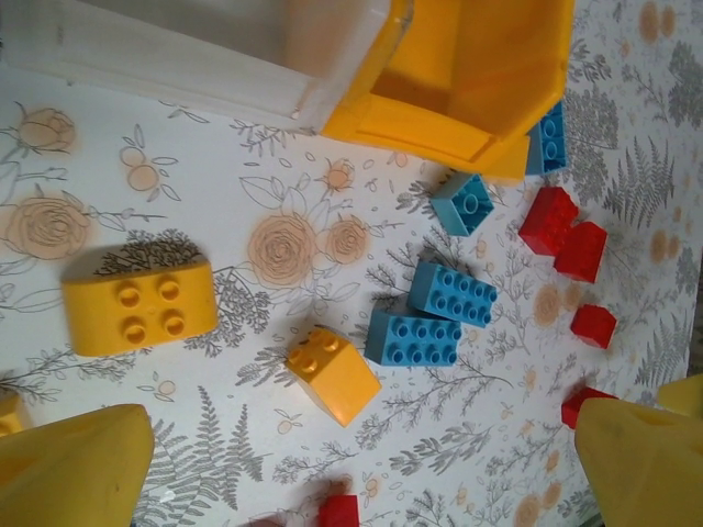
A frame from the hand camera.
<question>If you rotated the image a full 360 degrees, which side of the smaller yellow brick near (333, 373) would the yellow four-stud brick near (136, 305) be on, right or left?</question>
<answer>left</answer>
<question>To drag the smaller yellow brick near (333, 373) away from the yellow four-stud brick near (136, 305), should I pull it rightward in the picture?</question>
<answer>yes</answer>
